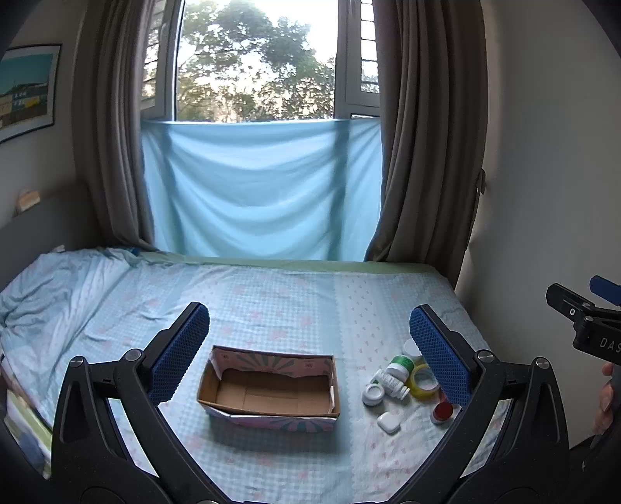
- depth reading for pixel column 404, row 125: 781 millimetres
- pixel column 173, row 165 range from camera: 1089 millimetres
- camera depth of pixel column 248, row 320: 746 millimetres
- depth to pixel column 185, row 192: 1154 millimetres
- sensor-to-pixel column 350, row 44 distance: 831 millimetres
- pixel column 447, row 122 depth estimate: 779 millimetres
